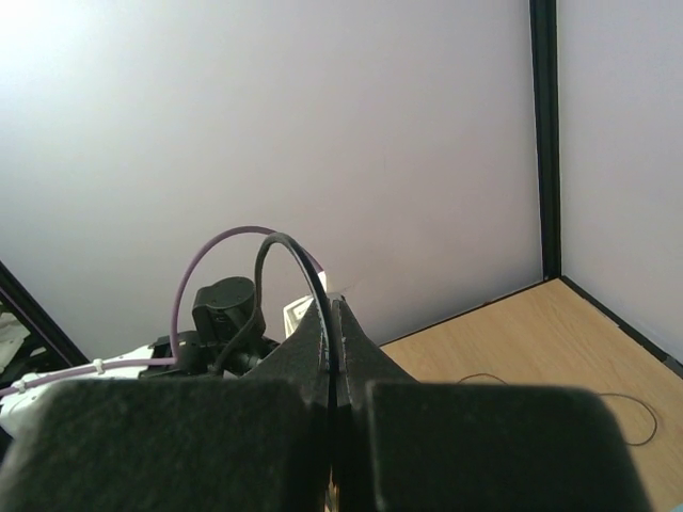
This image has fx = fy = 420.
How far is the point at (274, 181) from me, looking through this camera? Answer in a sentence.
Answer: The z-distance from the camera to the point at (274, 181) is 751 millimetres.
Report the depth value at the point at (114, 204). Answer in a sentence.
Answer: The estimated depth of the point at (114, 204) from the camera is 718 millimetres.
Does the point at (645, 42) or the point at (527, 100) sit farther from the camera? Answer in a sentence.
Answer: Of the pair the point at (645, 42) and the point at (527, 100), the one farther out is the point at (527, 100).
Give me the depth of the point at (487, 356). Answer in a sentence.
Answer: Looking through the camera, the point at (487, 356) is about 822 millimetres away.
